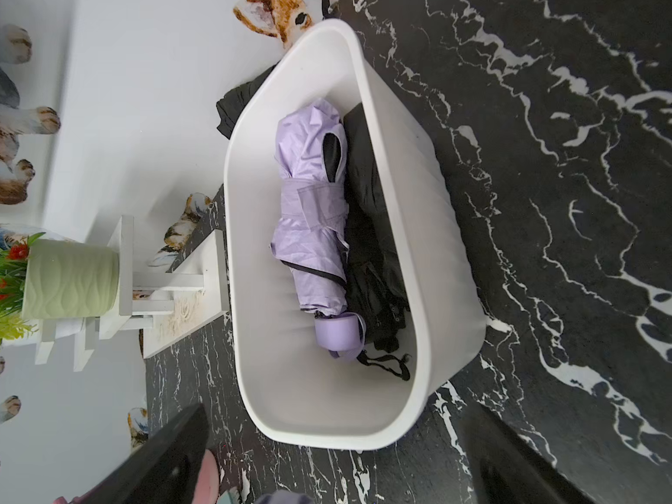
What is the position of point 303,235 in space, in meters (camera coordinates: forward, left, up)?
(0.229, 0.026, 0.012)

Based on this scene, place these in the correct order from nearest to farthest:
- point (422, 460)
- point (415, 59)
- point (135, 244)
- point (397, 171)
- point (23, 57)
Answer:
point (397, 171) → point (422, 460) → point (415, 59) → point (23, 57) → point (135, 244)

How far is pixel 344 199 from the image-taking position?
0.249 metres

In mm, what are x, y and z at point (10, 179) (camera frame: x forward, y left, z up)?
(475, 534, 111)

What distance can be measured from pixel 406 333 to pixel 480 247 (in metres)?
0.101

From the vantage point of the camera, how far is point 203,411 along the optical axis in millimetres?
91

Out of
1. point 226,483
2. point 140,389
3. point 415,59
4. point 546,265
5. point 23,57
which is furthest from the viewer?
point 140,389

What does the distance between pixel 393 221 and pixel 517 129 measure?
0.166 m

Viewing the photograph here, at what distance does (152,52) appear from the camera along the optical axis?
0.406m

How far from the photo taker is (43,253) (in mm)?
372

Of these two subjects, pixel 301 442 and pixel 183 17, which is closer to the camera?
pixel 301 442

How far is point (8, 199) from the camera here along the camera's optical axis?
501 millimetres

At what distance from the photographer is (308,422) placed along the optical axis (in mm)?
185

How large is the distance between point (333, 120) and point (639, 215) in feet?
0.692

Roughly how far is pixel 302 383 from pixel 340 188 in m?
0.152

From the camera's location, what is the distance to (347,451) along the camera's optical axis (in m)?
0.317

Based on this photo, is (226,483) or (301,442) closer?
(301,442)

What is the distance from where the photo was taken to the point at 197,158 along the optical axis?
0.561m

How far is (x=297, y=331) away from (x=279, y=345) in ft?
0.071

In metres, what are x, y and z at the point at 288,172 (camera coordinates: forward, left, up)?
(0.240, 0.040, 0.061)

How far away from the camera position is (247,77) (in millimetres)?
473

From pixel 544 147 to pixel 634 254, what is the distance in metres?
0.088
